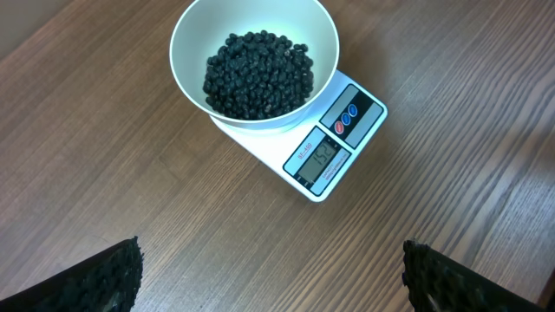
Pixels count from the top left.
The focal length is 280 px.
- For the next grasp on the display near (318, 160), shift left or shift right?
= right
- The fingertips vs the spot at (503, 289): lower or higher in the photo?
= higher
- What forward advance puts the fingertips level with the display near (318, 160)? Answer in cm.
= 22.6
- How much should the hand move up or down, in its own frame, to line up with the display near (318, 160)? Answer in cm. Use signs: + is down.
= 7.8
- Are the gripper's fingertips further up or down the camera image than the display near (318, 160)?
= down
